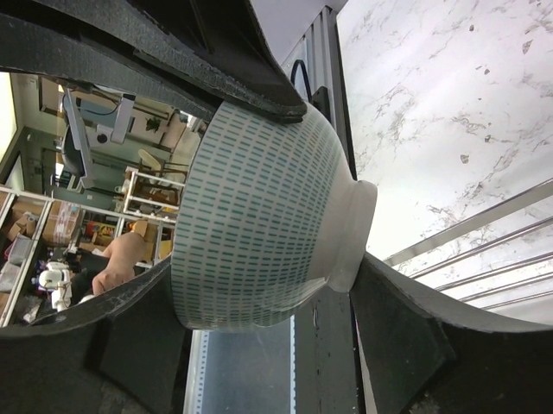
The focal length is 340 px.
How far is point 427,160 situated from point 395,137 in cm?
6.4

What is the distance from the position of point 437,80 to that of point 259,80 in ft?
1.08

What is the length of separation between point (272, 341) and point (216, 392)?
0.749 ft

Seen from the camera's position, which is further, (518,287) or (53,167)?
(53,167)

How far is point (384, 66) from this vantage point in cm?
45.6

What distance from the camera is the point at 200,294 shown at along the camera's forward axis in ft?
0.35

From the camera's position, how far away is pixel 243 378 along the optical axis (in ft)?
1.88

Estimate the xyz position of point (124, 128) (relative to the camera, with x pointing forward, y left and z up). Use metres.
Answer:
(0.843, 0.377, 0.198)

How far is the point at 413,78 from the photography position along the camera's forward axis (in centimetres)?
40.2

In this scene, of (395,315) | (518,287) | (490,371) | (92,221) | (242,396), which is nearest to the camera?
(490,371)

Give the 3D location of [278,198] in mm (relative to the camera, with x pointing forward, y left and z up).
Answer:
(106, -1, 3)

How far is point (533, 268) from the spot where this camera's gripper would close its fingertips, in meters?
0.21

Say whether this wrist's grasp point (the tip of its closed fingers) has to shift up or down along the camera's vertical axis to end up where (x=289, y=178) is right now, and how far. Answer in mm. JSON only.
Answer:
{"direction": "up", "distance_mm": 30}

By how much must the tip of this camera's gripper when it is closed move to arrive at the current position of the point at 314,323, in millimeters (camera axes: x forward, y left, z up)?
(292, -53, -132)

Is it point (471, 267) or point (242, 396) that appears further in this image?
point (242, 396)

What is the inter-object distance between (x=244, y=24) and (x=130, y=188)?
431.2 centimetres

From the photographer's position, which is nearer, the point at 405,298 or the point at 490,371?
the point at 490,371

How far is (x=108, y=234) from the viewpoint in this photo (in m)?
3.78

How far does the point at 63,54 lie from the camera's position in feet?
0.37

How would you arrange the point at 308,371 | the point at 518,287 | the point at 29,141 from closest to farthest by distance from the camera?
the point at 518,287 → the point at 308,371 → the point at 29,141

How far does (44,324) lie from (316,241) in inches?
3.10

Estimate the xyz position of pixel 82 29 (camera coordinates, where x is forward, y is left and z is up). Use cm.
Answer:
(10.8, 6.2, 5.8)

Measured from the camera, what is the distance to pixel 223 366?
0.65 m

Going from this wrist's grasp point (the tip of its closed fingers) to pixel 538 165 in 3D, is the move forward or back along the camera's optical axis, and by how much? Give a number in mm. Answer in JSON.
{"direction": "forward", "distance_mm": 108}

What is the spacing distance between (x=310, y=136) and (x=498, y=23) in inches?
12.75

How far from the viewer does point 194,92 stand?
0.368 feet

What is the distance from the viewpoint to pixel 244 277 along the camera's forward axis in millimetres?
107
